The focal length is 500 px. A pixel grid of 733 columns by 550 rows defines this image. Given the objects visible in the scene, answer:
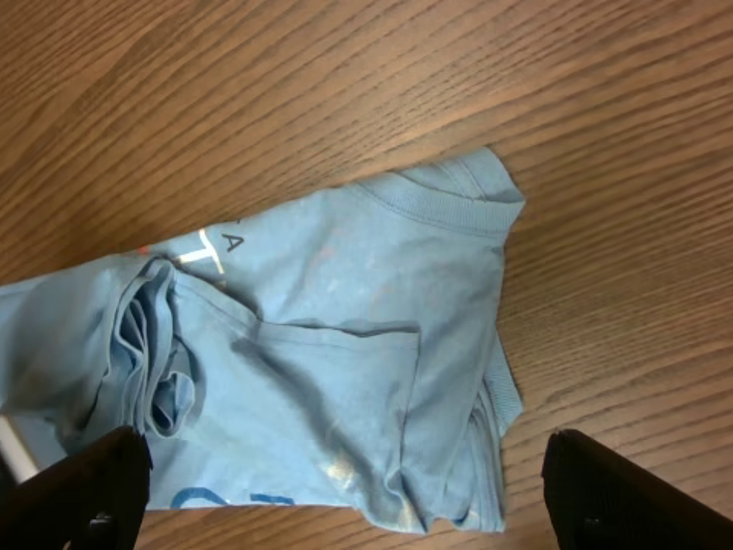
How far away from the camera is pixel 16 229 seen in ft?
1.079

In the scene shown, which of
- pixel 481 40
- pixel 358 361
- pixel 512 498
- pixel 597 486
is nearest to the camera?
pixel 597 486

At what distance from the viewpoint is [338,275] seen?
274 millimetres

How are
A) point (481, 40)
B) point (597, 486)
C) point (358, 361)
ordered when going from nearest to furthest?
point (597, 486)
point (481, 40)
point (358, 361)

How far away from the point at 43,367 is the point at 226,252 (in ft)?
0.441

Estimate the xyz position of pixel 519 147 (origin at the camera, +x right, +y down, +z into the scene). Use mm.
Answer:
(79, -66, 259)

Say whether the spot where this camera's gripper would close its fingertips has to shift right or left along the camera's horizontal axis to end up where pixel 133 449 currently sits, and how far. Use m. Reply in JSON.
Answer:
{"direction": "left", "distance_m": 0.037}

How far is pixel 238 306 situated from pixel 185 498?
166 mm

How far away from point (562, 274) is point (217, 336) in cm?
19.5

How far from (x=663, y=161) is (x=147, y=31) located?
288 mm

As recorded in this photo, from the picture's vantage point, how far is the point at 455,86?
0.846 ft

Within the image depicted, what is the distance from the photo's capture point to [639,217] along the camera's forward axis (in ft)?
0.843

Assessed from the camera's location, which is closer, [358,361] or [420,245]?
[420,245]

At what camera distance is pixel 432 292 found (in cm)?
26.9

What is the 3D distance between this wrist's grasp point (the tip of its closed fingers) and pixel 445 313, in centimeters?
18.2

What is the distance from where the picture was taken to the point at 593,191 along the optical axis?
0.846 feet

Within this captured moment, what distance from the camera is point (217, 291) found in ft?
0.934

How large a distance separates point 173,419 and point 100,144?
0.593ft

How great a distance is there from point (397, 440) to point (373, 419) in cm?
1.9

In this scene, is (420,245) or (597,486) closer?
(597,486)

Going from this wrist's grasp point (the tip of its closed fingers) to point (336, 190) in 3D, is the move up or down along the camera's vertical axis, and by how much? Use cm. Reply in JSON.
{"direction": "up", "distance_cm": 8.0}

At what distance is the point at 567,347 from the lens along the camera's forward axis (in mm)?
279

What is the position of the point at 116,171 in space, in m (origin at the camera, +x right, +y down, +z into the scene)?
(-0.158, -0.065, 0.305)

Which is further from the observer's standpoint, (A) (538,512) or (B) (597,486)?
(A) (538,512)

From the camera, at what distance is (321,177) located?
0.282m

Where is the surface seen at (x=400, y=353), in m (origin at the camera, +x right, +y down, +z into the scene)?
(0.019, 0.044, 0.280)

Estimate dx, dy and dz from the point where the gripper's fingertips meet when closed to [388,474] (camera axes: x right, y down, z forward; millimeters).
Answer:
(17, 83, 198)
